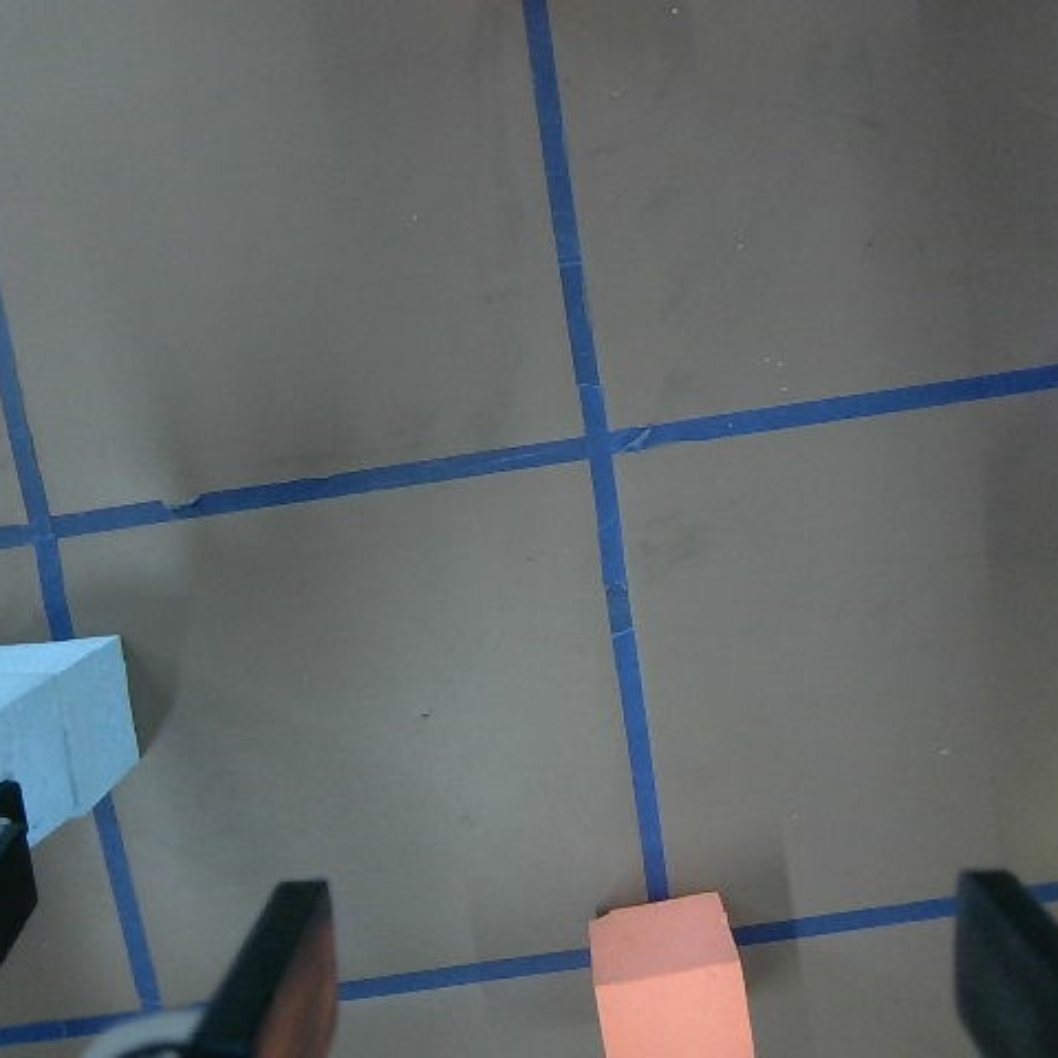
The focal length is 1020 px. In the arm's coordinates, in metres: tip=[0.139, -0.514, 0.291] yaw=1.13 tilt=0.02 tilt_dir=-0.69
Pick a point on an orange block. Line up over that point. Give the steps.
Orange block: pixel (668, 975)
Where the gripper would land: (594, 588)
Error right in the picture ≈ 0.027 m
Error up in the picture ≈ -0.152 m
Picture right, in the arm's axes = (cos(yaw), sin(yaw)) = (cos(1.13), sin(1.13)) = (0.427, 0.904)
Picture up, in the arm's axes = (-sin(yaw), cos(yaw)) = (-0.904, 0.427)
Move = error right × picture right + error up × picture up = 0.027 × (0.427, 0.904) + (-0.152) × (-0.904, 0.427) = (0.149, -0.040) m
Target = tip + move = (0.139, -0.514) + (0.149, -0.040) = (0.288, -0.554) m
Distance to move = √(0.149² + (-0.040)²) = 0.154 m
Lined up to begin with (within 0.02 m)? 0.154 ≥ 0.02, so no
